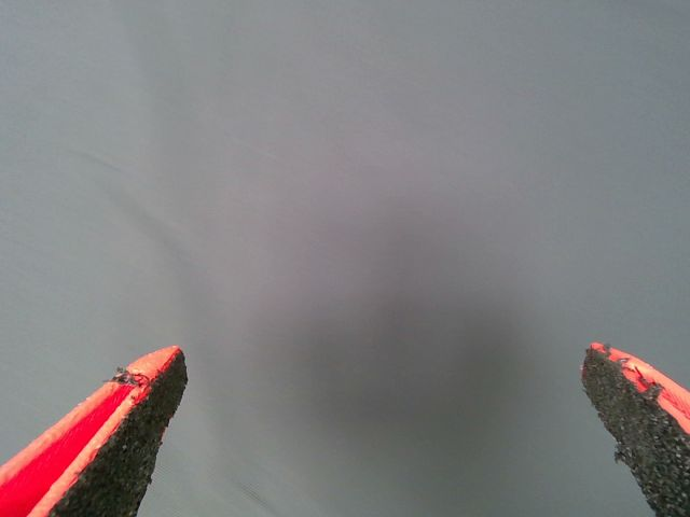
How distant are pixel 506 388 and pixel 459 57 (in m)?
0.20

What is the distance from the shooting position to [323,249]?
0.23m

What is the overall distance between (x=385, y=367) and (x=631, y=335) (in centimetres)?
17.2

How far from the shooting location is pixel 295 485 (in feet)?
0.77

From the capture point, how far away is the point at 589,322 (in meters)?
0.27

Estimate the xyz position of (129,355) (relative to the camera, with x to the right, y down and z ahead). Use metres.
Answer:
(-0.112, 0.052, 0.208)

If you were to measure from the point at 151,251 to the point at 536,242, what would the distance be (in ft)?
0.73

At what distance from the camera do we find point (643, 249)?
0.900 ft

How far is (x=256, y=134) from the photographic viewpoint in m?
0.22

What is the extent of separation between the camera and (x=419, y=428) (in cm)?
24.9

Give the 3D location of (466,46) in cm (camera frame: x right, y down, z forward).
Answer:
(6.8, -12.3, 24.6)

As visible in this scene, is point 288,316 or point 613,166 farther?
point 613,166

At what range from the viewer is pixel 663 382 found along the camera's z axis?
77 mm

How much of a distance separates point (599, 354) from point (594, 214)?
210 mm

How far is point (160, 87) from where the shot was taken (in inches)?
8.01

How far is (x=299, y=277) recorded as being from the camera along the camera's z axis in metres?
0.23

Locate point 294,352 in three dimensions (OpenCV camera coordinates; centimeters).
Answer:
(-3.1, 5.5, 22.9)

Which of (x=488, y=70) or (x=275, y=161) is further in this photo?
(x=488, y=70)

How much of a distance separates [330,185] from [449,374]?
0.13m

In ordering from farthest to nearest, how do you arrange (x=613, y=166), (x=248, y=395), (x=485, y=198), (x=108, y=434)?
1. (x=613, y=166)
2. (x=485, y=198)
3. (x=248, y=395)
4. (x=108, y=434)

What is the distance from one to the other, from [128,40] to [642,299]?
341 mm

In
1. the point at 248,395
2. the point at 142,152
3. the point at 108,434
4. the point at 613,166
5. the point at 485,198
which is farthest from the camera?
the point at 613,166

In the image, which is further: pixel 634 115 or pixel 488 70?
pixel 634 115
